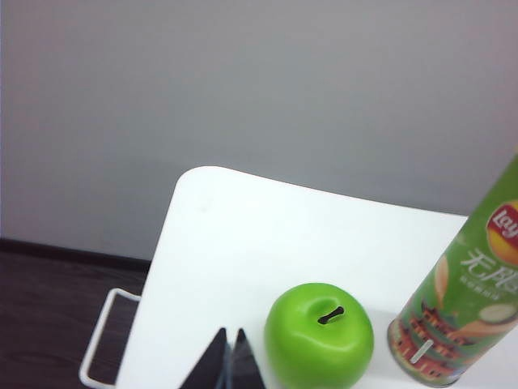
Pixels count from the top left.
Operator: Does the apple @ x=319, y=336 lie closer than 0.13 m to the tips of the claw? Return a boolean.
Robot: False
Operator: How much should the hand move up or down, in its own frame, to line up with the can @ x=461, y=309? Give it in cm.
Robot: 11.1 cm down
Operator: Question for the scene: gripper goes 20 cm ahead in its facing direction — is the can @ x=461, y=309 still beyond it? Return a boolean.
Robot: False
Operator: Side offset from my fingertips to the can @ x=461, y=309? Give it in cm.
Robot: 14.2 cm to the right
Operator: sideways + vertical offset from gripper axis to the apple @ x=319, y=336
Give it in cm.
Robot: 4.4 cm to the right / 12.4 cm down
